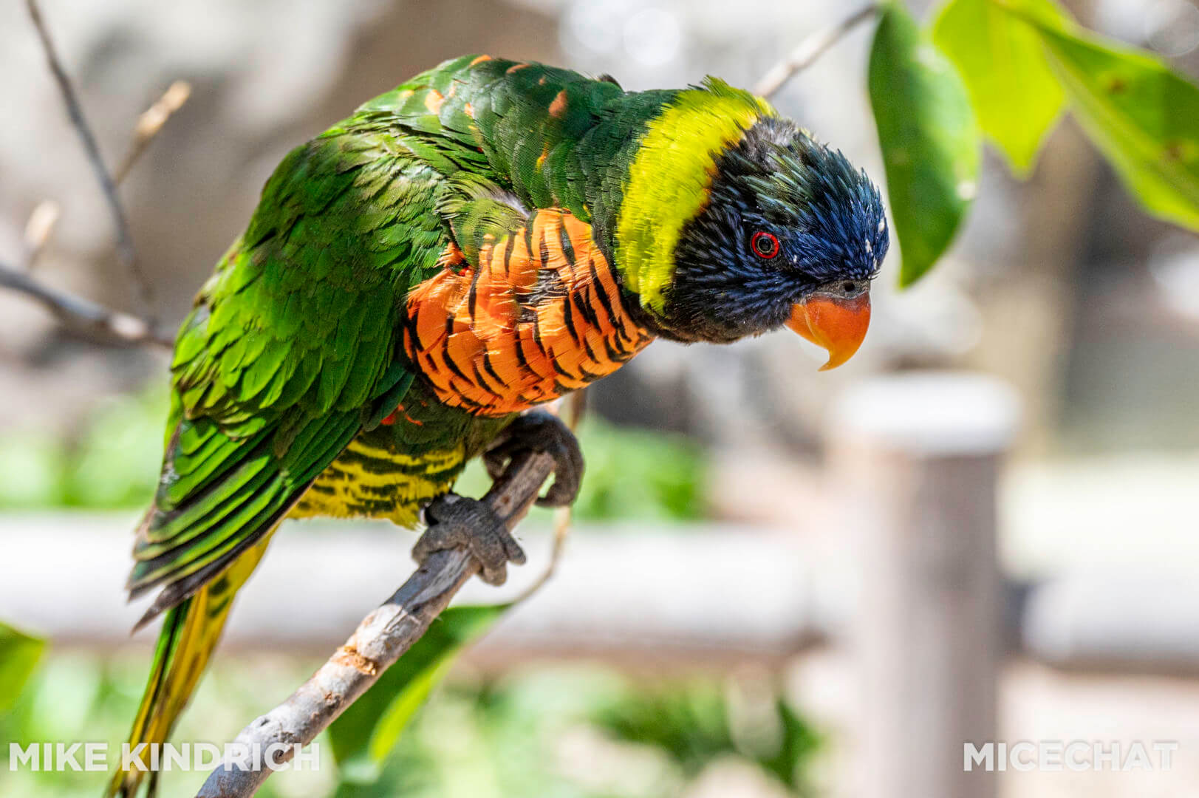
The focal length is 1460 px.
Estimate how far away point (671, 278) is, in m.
0.350
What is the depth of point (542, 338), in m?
0.357
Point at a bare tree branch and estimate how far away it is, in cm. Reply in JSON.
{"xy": [371, 646], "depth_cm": 33.4}
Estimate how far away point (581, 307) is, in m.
0.355
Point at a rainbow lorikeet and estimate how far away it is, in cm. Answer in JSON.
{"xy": [469, 313], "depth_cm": 35.9}
